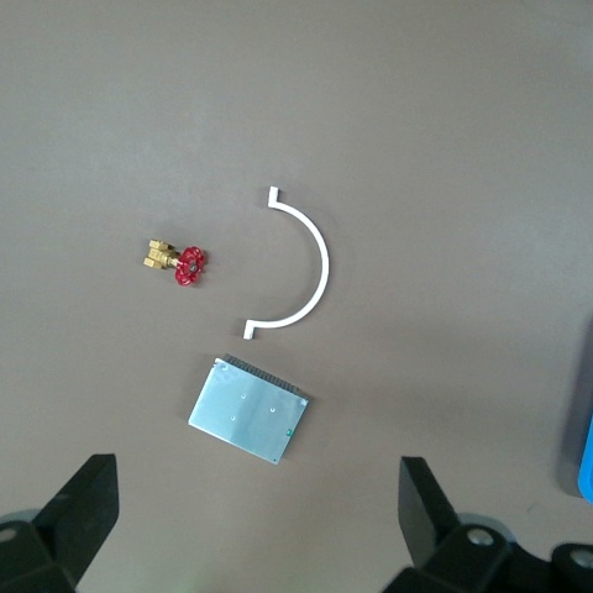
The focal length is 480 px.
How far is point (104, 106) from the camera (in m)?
0.620
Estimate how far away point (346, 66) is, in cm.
59.7
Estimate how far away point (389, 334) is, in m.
0.634
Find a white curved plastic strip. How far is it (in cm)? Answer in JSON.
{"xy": [252, 324], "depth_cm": 62.0}
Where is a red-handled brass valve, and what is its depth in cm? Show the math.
Position in the image: (189, 262)
Edges: (148, 253), (203, 270)
Size in the image = sqrt((203 - 148)^2 + (270 - 253)^2) = 58 px
Real size: about 7.3 cm
Distance = focal length * real size / size in the image = 480 * 7.3 / 58 = 60.4 cm
